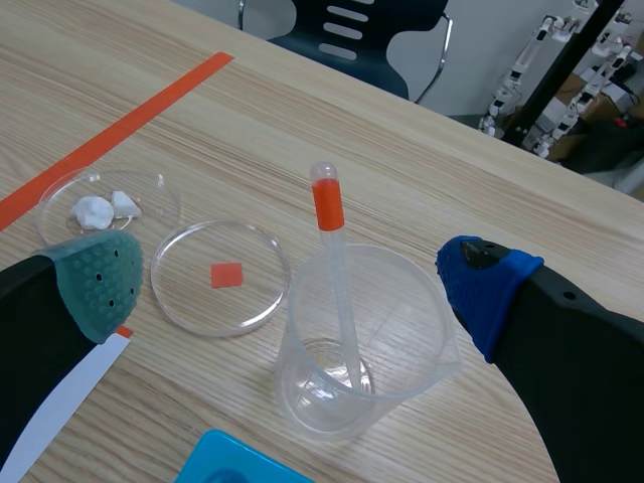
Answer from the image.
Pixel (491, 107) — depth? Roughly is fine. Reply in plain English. From where the picture was taken, pixel (491, 107) is about 1.72 m away.
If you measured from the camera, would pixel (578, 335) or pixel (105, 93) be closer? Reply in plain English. When pixel (578, 335) and pixel (105, 93) are compared by distance to the camera, the closer is pixel (578, 335).
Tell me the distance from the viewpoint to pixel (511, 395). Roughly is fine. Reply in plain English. The camera sees pixel (511, 395) at a depth of 0.27 m.
